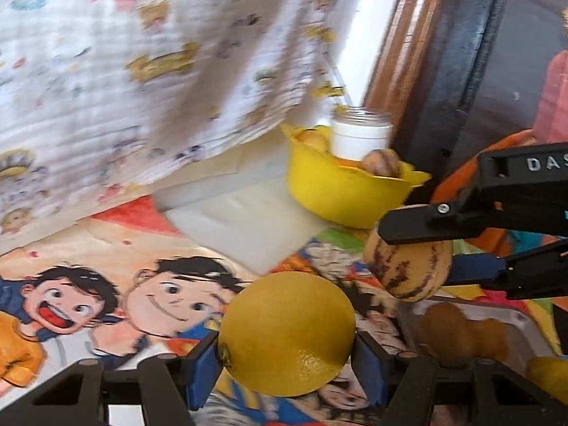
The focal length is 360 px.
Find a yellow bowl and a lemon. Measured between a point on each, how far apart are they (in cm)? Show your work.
Yellow bowl: pixel (350, 197), depth ≈ 44.3 cm
Lemon: pixel (288, 330), depth ≈ 13.1 cm
Difference in the image plane ≈ 12.6 cm
Depth difference = 44.3 - 13.1 = 31.2 cm
Distance = sqrt(difference in the image plane^2 + depth difference^2) = sqrt(12.6^2 + 31.2^2) = 33.6 cm
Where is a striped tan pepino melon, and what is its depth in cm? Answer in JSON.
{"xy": [412, 271], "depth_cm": 18.2}
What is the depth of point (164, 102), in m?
0.27
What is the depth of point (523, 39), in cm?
56.5
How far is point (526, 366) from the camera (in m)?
0.29
